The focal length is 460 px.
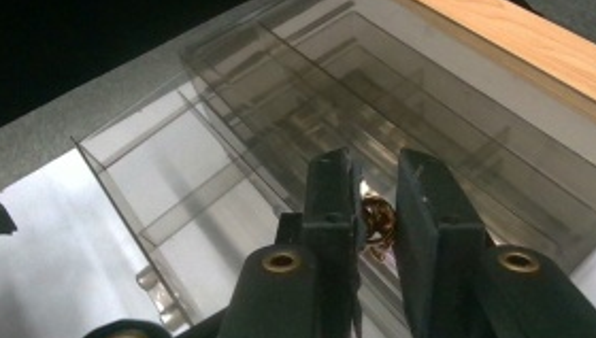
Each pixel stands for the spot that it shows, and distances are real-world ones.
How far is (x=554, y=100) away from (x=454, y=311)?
202 mm

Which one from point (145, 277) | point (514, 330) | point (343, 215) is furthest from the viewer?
point (145, 277)

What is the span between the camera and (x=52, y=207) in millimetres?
373

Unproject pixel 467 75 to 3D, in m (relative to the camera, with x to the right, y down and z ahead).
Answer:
(0.105, -0.058, 0.281)

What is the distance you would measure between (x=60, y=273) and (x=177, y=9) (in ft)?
3.415

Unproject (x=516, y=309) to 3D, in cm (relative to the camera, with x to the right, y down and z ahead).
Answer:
(2.9, 1.9, 6.0)

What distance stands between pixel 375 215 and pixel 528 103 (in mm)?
192

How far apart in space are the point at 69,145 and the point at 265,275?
144.7 cm

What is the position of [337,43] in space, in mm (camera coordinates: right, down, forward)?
(31, -96, 352)

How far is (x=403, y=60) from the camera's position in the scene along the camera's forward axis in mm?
323

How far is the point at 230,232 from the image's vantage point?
13.01 inches

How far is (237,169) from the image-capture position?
36.1 centimetres

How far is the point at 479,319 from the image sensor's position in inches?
2.87

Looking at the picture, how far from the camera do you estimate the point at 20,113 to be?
122.9 centimetres

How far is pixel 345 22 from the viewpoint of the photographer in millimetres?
345

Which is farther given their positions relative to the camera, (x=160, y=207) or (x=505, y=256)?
(x=160, y=207)

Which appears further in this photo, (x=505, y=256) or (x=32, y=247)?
(x=32, y=247)

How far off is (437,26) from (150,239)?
0.799 feet

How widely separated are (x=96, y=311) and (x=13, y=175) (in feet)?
3.969

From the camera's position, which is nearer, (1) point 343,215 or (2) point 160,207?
(1) point 343,215

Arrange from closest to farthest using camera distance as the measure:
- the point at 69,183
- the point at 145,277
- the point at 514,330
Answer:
the point at 514,330 → the point at 145,277 → the point at 69,183

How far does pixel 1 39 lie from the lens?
1068 mm

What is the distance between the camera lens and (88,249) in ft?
1.131
